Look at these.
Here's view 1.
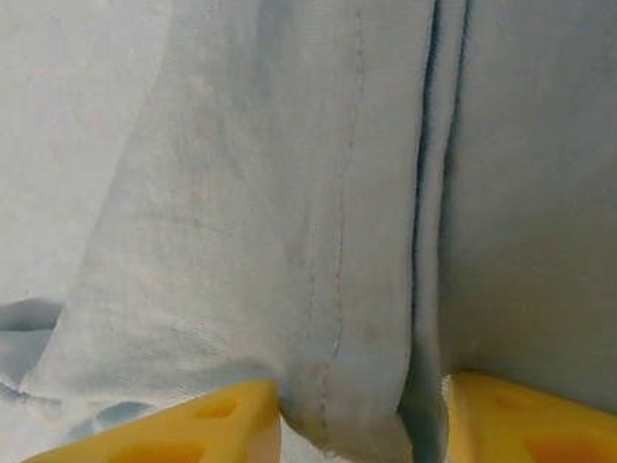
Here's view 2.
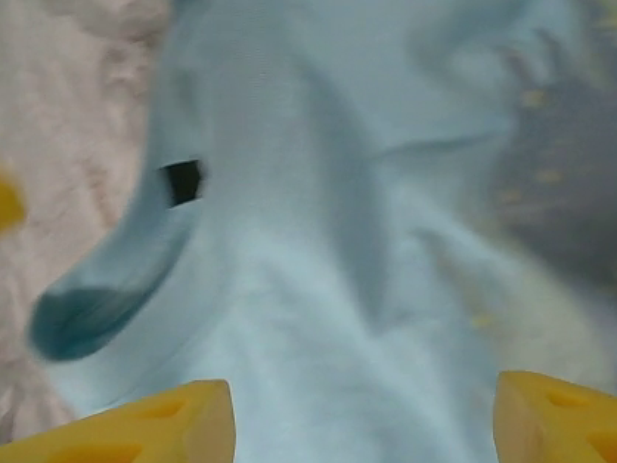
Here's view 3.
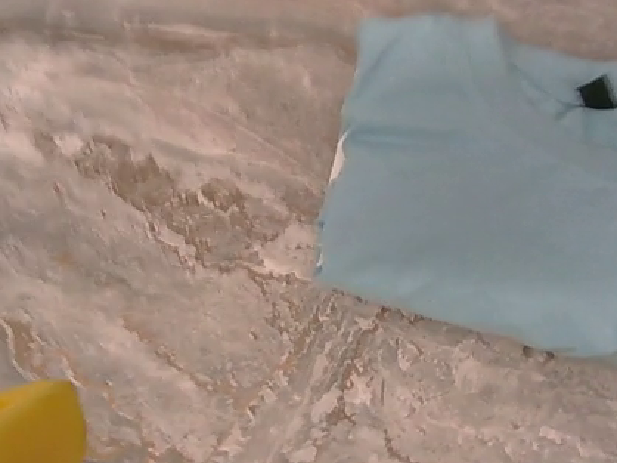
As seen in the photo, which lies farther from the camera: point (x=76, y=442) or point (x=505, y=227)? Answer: Point (x=505, y=227)
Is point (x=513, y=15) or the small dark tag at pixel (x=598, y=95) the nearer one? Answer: The small dark tag at pixel (x=598, y=95)
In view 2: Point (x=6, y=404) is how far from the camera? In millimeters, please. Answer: 407mm
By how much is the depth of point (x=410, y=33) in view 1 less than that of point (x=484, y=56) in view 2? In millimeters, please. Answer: 75mm
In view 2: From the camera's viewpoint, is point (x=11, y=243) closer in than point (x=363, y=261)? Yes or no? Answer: No
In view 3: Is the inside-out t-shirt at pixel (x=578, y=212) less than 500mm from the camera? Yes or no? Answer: Yes
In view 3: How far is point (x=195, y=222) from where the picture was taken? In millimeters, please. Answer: 301mm
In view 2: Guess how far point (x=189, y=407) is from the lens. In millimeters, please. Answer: 83mm
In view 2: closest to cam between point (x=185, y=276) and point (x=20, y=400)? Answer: Point (x=185, y=276)
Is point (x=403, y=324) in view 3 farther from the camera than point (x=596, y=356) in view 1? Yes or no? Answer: Yes
